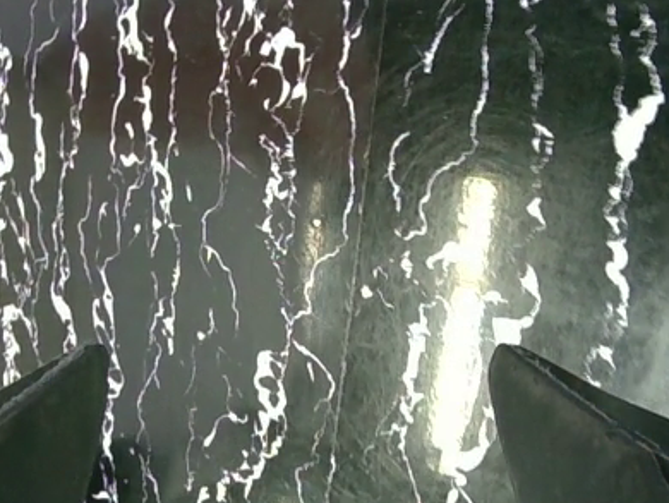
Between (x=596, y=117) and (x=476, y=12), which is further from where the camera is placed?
(x=476, y=12)

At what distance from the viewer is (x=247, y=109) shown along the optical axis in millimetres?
399

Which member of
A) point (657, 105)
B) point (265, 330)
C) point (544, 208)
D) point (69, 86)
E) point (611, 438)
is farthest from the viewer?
point (69, 86)

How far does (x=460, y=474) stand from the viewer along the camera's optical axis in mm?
353

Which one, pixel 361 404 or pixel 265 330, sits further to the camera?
pixel 265 330

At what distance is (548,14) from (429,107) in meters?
0.067

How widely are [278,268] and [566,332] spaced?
0.169 metres

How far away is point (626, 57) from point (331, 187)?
0.158 m

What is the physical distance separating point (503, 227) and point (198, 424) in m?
0.260

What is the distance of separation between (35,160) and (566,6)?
1.355 ft

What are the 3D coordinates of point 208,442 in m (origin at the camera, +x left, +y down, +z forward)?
(0.088, 0.132, 0.459)

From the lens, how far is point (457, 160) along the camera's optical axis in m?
0.331

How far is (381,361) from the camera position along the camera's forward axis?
14.61 inches

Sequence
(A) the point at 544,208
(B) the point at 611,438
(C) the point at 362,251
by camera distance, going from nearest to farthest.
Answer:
(B) the point at 611,438 < (A) the point at 544,208 < (C) the point at 362,251

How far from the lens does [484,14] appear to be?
315 mm

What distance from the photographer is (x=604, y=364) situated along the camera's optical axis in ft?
1.000

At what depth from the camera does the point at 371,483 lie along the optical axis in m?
0.386

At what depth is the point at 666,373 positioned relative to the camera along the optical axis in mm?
291

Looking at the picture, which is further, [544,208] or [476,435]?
[476,435]

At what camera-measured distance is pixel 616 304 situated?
0.299 metres

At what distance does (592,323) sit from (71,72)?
15.52 inches

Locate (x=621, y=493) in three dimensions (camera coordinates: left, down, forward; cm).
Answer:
(-3.8, 3.2, 8.9)

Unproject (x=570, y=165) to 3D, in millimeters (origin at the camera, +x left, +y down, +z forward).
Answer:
(-104, -38, 302)
